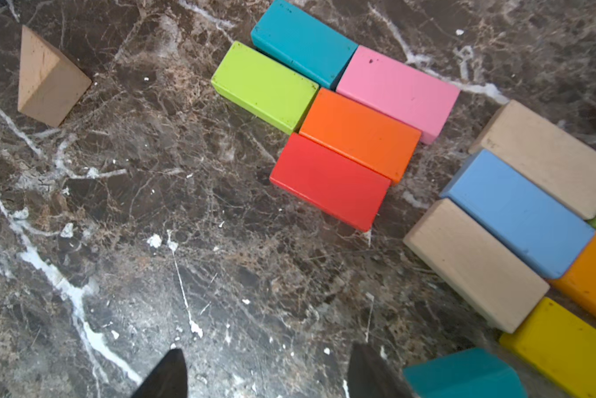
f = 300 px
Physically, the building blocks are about 0.06 m in length.
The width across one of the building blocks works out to 0.03 m.
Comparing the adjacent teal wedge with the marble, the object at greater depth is the marble.
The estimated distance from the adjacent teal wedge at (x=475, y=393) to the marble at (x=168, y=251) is 0.17 m.
